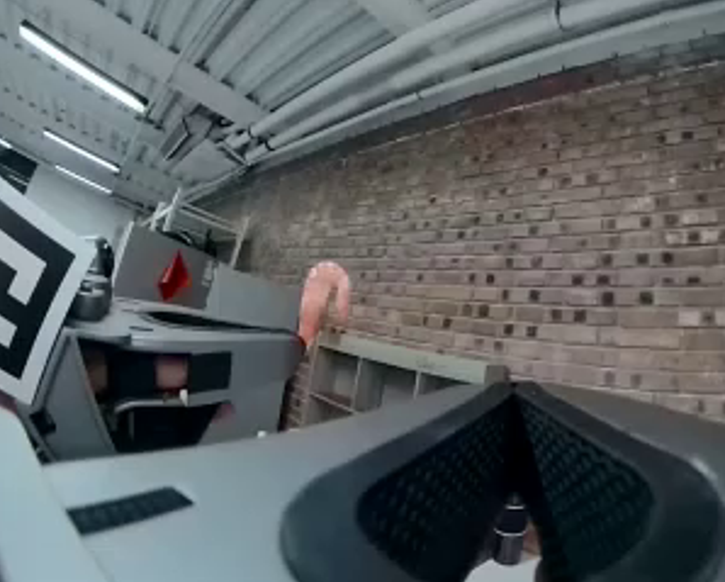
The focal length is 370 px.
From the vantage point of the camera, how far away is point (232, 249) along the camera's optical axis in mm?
3252

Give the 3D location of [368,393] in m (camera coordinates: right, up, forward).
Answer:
(0.013, -0.398, 1.513)

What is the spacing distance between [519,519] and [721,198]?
1094 mm

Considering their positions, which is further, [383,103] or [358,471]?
[383,103]

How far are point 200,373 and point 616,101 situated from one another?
56.05 inches

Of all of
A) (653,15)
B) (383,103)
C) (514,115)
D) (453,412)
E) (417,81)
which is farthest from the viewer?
(383,103)

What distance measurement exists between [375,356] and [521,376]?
0.550 m

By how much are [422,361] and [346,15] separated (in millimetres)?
1808

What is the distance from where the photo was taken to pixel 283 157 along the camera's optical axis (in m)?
3.234

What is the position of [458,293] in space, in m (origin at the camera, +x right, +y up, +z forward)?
(0.355, -0.016, 1.386)

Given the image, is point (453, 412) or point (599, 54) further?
point (599, 54)

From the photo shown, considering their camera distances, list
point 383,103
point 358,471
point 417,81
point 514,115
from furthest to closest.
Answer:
point 383,103
point 417,81
point 514,115
point 358,471

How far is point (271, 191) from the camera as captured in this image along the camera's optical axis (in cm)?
318.9

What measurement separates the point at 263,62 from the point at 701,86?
8.763ft

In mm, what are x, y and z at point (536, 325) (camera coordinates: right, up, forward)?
(540, -128, 1104)

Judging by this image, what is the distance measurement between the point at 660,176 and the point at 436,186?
984mm

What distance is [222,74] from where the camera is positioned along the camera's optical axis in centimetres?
272.7

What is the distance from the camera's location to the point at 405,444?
82 mm

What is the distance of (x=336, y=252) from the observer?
6.954 ft

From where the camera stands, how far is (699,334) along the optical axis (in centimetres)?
70.1

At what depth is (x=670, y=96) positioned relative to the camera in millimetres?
808

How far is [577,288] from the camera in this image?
3.303 feet

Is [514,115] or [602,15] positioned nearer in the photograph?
[602,15]
